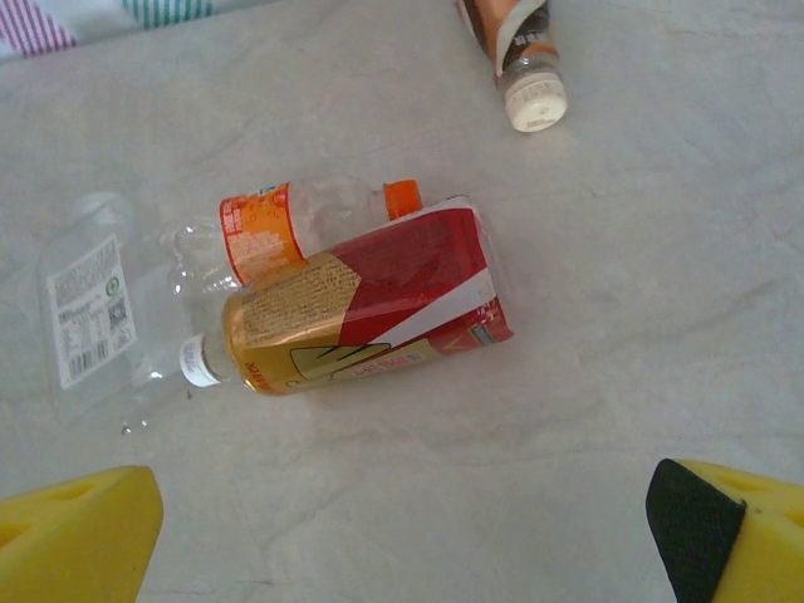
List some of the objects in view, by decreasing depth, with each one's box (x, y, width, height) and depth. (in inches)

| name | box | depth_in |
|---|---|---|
| clear plastic container | [38, 195, 172, 232] | 11.6 |
| clear plastic container | [162, 176, 260, 123] | 10.8 |
| clear plastic container | [178, 197, 335, 197] | 8.5 |

